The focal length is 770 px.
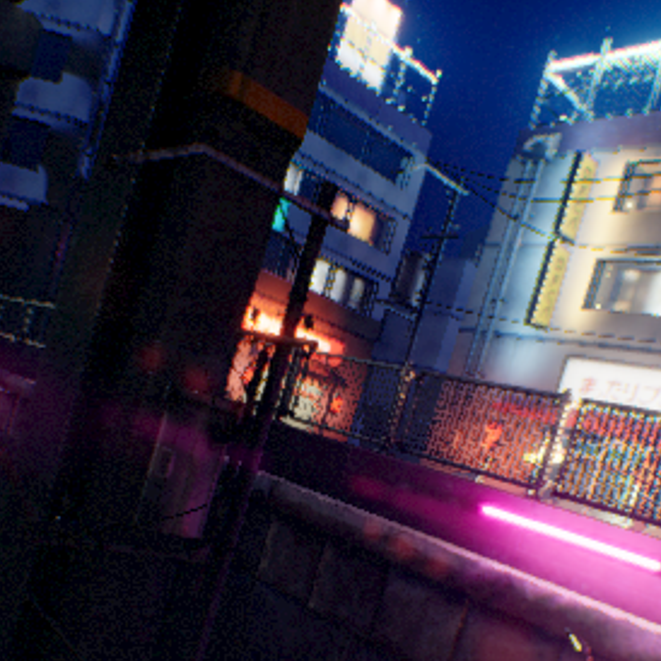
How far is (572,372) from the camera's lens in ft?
78.4

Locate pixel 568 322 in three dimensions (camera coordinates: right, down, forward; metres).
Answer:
(7.29, -0.09, 24.34)

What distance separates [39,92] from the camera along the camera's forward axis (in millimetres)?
27910

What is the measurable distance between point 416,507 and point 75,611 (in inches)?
185

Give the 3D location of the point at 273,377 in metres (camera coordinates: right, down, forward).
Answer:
(-0.69, 0.61, 9.33)

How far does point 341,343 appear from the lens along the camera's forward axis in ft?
119

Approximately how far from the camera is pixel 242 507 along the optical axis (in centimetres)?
914

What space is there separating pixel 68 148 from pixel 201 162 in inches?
750

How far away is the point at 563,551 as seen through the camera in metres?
7.80

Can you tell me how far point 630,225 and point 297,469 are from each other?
54.2 ft

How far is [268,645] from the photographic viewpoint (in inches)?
396

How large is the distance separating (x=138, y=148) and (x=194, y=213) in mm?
1252

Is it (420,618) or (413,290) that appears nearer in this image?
(420,618)

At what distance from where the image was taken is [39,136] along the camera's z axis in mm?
28325

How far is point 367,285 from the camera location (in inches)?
1487

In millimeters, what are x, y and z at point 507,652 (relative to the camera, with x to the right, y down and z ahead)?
(1819, 3296, 7463)

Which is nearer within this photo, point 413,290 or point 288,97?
point 288,97

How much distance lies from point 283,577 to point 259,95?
636 centimetres

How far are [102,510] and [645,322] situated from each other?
17559 mm

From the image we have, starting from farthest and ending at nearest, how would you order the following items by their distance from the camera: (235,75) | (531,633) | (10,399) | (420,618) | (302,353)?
1. (10,399)
2. (302,353)
3. (235,75)
4. (420,618)
5. (531,633)

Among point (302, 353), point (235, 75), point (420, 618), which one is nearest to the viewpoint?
point (420, 618)

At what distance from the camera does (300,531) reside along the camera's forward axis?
33.6 feet
